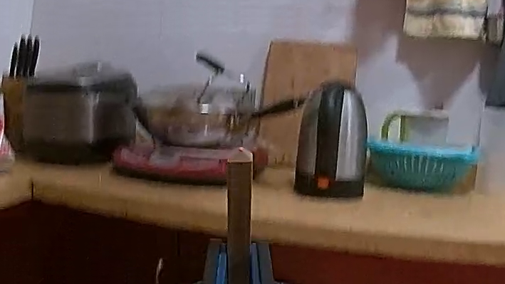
Reply with right or left: which side of the teal basket at pixel column 407, row 166 is the kettle on in the image?
Answer:
Left.
If the gripper fingers can only open to 7 centimetres, is the kettle narrow enough to fit between them? Reply YES or NO.
Answer:
NO.
